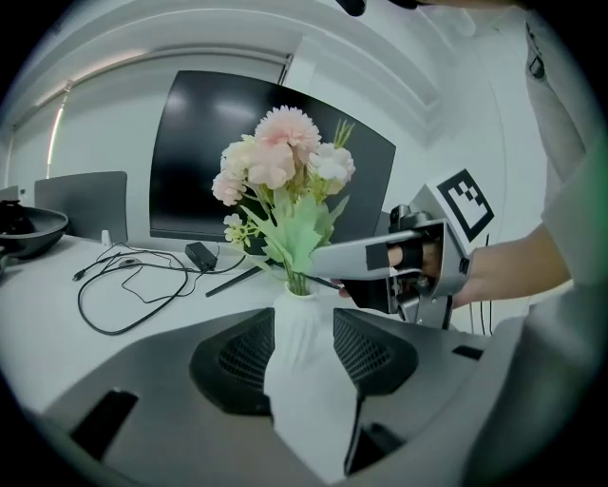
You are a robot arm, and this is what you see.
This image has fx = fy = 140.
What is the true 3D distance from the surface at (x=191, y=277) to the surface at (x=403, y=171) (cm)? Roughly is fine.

106

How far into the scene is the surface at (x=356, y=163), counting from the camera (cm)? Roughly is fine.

33

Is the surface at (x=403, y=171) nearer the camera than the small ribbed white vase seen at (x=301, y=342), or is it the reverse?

small ribbed white vase seen at (x=301, y=342)

